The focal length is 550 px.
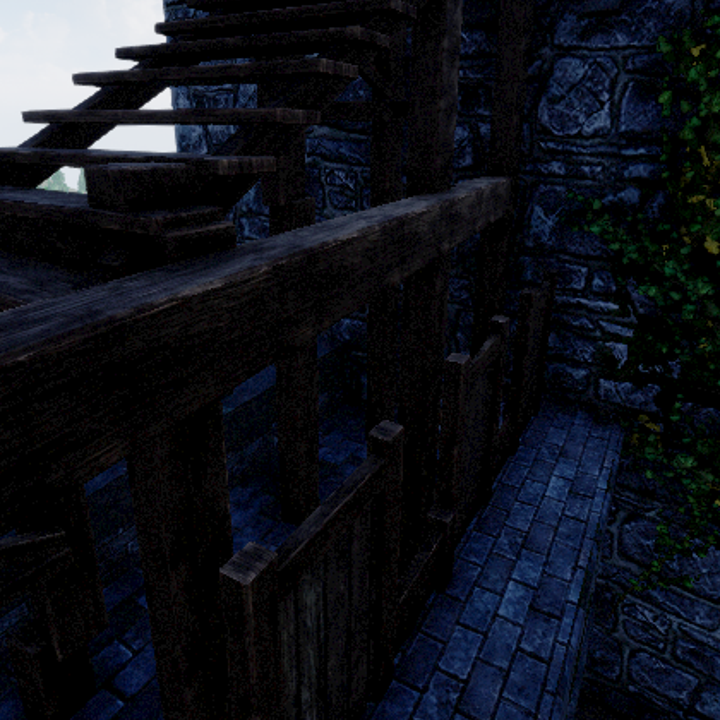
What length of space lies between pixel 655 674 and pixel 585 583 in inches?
170

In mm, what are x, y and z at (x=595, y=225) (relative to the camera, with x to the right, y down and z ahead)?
(2470, -1426, 5653)

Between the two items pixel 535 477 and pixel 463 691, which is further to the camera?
pixel 535 477

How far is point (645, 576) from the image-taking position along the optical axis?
6719mm

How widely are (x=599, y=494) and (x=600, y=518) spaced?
1.07 ft

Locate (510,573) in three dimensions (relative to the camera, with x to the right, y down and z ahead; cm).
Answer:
(112, 157, 421)

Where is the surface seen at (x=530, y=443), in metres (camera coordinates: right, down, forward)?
(1.81, 0.86, 5.88)

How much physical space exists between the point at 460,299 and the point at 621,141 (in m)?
2.55

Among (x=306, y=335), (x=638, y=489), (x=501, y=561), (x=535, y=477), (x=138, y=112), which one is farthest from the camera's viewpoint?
(x=638, y=489)

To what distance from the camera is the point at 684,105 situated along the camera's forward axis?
4.84 meters

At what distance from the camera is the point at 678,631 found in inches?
268

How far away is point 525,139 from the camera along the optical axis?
593 centimetres

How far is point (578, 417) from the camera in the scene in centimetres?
641

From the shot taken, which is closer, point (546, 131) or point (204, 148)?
point (546, 131)

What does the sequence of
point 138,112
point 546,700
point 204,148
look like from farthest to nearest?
1. point 204,148
2. point 546,700
3. point 138,112

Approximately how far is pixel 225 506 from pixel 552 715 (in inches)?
88.3

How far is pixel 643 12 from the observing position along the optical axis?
4950mm

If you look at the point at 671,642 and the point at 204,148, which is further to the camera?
the point at 204,148

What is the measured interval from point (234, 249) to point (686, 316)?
16.8 ft

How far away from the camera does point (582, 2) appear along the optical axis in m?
5.19

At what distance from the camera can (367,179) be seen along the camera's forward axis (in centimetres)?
724

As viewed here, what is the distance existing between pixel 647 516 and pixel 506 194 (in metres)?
4.11

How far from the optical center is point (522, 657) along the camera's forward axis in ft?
11.7
